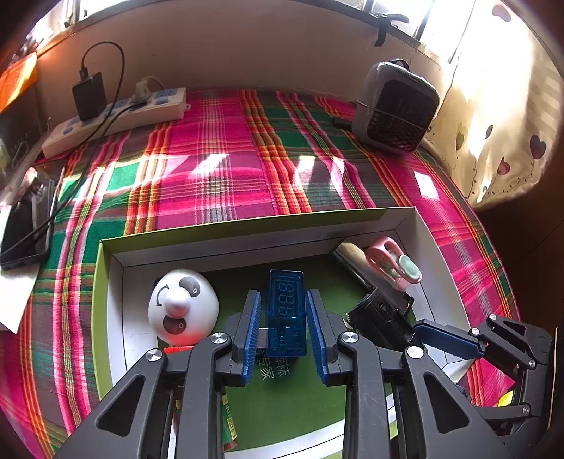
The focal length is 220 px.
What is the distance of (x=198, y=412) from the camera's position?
43mm

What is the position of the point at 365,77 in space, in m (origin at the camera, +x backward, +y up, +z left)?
(-0.334, 0.338, -0.174)

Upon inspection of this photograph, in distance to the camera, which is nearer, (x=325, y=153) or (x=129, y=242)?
(x=129, y=242)

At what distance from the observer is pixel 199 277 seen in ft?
0.39

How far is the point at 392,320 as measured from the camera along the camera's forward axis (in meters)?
0.12

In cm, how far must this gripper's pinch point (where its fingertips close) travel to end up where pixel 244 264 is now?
3.5

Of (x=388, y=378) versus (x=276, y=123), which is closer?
(x=388, y=378)

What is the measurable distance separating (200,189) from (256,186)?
0.163 feet

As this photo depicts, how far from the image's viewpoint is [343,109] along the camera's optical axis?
347mm

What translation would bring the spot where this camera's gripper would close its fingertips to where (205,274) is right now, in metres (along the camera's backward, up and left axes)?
(-0.006, 0.012, 0.050)

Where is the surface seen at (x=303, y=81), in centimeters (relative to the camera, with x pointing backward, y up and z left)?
(-33.6, 30.6, -4.2)

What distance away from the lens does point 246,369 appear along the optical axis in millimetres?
69

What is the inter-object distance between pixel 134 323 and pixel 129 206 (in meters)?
0.10

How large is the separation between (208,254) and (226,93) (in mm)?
313

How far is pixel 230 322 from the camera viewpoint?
0.09 meters

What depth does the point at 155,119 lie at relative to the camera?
22.2cm

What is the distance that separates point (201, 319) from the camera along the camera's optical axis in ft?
0.35

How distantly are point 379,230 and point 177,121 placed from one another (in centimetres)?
27.7

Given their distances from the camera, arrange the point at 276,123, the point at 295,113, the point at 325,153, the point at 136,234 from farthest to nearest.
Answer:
the point at 295,113 > the point at 276,123 > the point at 325,153 > the point at 136,234

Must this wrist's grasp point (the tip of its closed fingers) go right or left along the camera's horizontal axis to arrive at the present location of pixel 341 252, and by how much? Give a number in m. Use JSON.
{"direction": "right", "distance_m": 0.044}

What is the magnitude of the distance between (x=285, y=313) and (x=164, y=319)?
2.66 inches

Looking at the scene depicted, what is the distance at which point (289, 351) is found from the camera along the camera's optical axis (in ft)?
0.35

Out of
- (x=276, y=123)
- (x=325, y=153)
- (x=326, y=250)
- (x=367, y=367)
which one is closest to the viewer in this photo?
(x=367, y=367)

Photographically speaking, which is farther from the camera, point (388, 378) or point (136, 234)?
point (136, 234)

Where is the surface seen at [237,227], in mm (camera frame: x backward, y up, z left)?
(-127, 7, 26)

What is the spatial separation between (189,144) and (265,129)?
0.323 feet

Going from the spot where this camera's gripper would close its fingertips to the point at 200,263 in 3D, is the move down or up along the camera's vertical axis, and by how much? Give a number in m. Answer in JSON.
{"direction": "up", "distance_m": 0.019}
